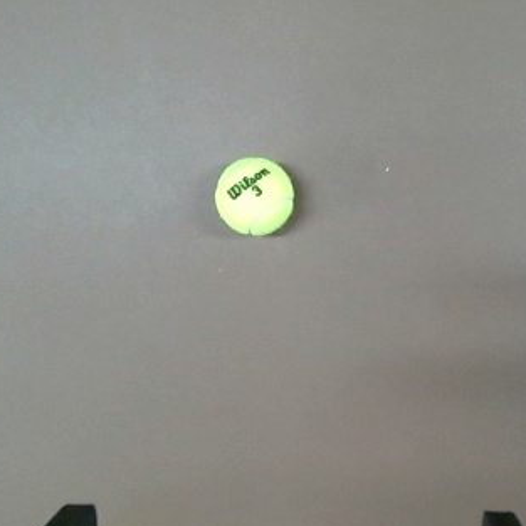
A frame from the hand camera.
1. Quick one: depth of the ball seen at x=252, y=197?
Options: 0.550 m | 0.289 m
0.550 m
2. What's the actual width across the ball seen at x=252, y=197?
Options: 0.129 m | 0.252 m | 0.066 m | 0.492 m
0.066 m
